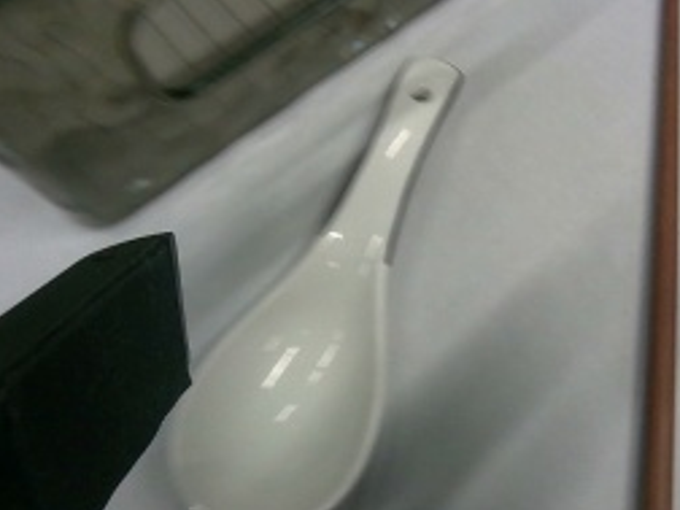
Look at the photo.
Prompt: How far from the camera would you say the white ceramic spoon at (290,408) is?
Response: About 145mm.

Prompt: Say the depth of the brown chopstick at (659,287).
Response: About 150mm.

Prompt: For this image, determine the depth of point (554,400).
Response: About 144mm.

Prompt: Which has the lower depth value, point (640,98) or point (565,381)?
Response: Point (565,381).

